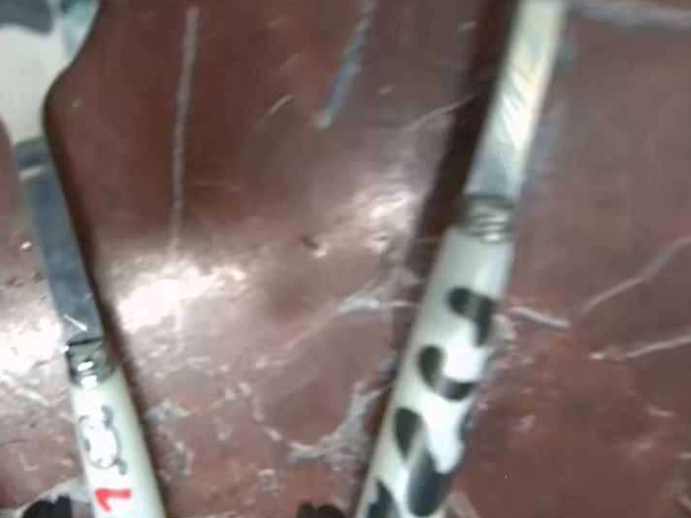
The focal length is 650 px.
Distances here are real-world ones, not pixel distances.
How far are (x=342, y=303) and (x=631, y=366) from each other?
0.189 feet

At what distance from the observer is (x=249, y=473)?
140mm

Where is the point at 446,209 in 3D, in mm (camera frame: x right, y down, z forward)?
(16, -9, 122)

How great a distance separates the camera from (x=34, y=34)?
8.5 cm

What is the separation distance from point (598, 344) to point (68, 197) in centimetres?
10.2

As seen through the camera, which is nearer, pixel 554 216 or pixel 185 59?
pixel 185 59

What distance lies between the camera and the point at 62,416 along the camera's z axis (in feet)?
0.409

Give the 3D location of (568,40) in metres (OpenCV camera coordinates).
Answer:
(0.034, -0.033, 0.112)

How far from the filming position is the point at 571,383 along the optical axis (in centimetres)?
14.5

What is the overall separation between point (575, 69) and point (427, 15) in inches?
1.02

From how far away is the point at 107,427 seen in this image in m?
0.116

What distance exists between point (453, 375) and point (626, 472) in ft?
0.183

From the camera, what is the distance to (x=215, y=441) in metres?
0.135

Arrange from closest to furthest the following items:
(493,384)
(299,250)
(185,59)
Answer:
1. (185,59)
2. (299,250)
3. (493,384)

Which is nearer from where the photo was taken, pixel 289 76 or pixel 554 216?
pixel 289 76

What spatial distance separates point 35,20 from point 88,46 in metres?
0.011

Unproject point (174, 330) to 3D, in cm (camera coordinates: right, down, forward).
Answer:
(-3.3, 1.2, 12.1)

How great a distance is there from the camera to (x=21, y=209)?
0.104 meters

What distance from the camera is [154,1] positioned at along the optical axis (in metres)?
0.094

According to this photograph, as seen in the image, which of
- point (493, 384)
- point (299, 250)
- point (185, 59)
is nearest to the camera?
point (185, 59)

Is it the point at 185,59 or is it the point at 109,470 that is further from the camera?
the point at 109,470

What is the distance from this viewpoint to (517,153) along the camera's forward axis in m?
0.113

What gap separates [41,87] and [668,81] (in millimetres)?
101
